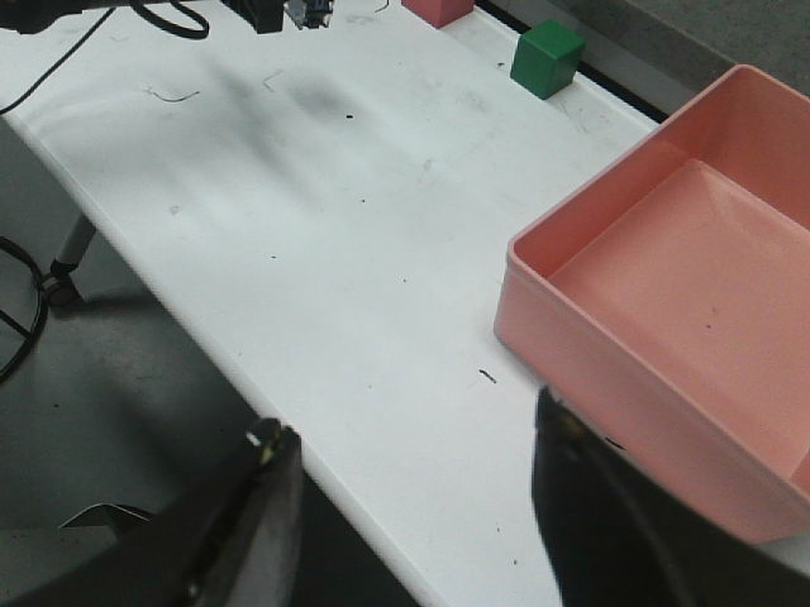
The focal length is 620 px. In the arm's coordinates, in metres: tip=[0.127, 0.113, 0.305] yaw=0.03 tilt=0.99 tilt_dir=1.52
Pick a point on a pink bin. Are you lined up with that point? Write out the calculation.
Pink bin: at (656, 294)
Going straight down, the gripper lands: below the image
Offset right in the image ≈ 0.231 m
Offset up in the image ≈ 0.248 m
Image right, in the arm's axes = (cos(yaw), sin(yaw)) = (cos(0.03), sin(0.03)) = (1.000, 0.030)
Image up, in the arm's axes = (-sin(yaw), cos(yaw)) = (-0.030, 1.000)
Move = offset right * image right + offset up * image up = 0.231 * (1.000, 0.030) + 0.248 * (-0.030, 1.000) = (0.224, 0.255) m
Target = tip + move = (0.127, 0.113) + (0.224, 0.255) = (0.351, 0.368) m
Length of the move = sqrt(0.224^2 + 0.255^2) = 0.339 m
Lined up (within 0.02 m)? 0.339 >= 0.02, so no
